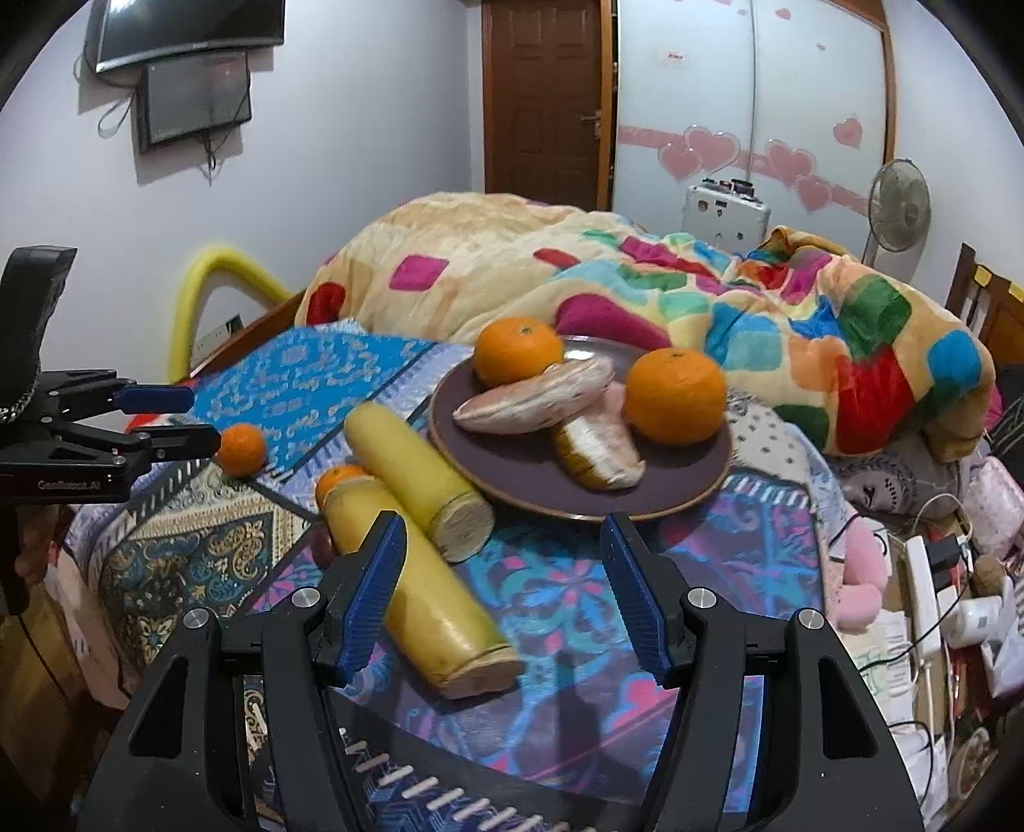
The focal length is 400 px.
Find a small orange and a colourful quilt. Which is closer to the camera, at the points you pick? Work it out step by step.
Small orange: at (513, 347), depth ≈ 25.5 cm
Colourful quilt: at (528, 252), depth ≈ 61.1 cm
Compare the depths: 25.5 < 61.1
Closer: small orange
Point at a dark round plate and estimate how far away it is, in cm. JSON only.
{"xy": [520, 472], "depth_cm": 21.8}
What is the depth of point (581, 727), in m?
0.118
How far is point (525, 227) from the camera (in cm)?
81.0
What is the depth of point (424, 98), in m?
1.659
